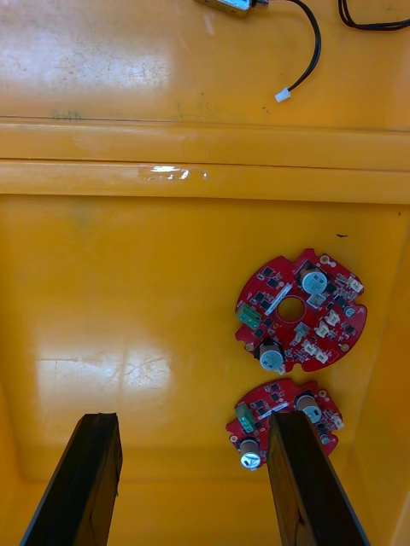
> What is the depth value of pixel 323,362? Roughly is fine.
24 centimeters.
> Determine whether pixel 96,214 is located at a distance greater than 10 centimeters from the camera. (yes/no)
Yes.
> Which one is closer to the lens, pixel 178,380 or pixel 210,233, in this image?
Pixel 210,233.
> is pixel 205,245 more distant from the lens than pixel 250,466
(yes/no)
No.
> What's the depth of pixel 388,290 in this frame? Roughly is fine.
25 centimeters.
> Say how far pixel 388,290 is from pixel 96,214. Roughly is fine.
22 centimeters.
